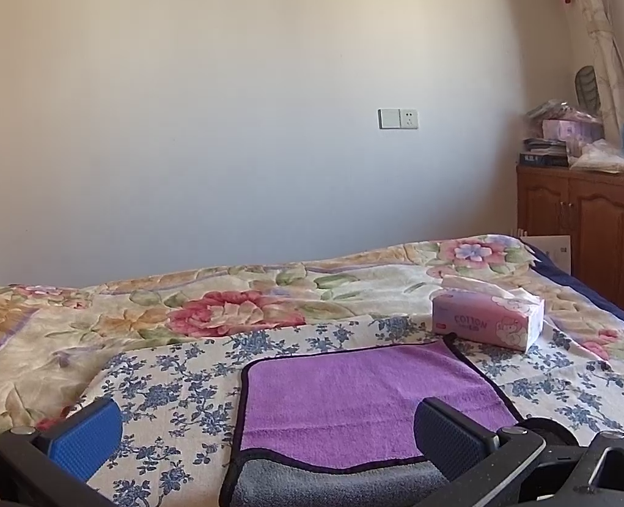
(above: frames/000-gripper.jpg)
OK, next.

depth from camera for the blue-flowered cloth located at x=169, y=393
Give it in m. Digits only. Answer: 0.52
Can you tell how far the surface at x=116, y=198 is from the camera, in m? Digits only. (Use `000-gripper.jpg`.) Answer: 1.74
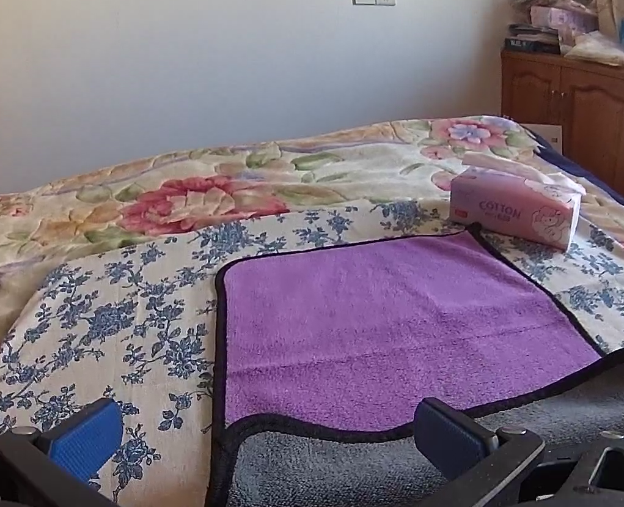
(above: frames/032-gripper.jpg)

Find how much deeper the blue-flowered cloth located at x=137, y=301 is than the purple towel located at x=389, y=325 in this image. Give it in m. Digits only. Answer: 0.06
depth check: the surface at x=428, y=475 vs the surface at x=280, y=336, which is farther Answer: surface at x=280, y=336
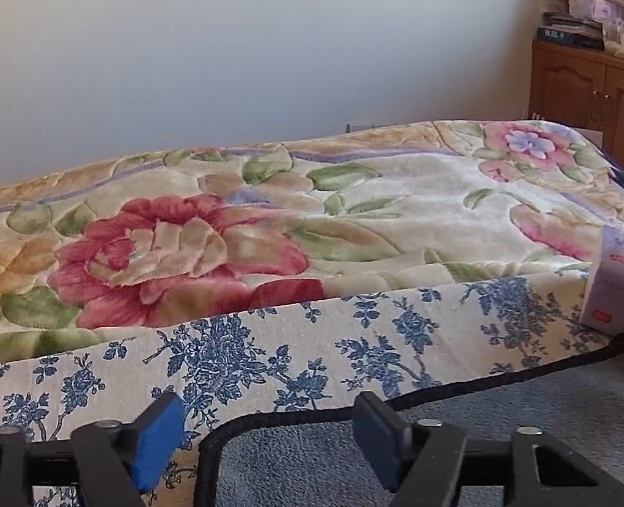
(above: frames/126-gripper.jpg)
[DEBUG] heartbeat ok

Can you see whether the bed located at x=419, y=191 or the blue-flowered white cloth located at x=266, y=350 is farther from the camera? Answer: bed
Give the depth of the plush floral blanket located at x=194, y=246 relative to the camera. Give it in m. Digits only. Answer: 0.46
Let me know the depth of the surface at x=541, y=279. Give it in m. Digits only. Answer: 0.35
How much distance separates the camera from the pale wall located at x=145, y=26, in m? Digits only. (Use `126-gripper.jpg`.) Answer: 1.18
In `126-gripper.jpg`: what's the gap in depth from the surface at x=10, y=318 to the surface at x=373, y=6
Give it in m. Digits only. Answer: 0.97
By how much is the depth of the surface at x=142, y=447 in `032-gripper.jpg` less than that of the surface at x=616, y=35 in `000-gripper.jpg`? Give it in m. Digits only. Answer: 1.22
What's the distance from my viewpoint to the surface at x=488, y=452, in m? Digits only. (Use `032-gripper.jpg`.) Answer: 0.09
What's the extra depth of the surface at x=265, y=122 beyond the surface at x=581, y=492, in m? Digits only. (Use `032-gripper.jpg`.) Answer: 1.60
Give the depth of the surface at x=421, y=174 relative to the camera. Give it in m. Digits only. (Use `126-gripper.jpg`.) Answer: 0.62
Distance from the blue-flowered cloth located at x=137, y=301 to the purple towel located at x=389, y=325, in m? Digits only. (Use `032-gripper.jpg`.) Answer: 0.24
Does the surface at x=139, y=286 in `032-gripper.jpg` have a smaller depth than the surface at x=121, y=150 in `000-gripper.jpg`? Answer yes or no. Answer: Yes.
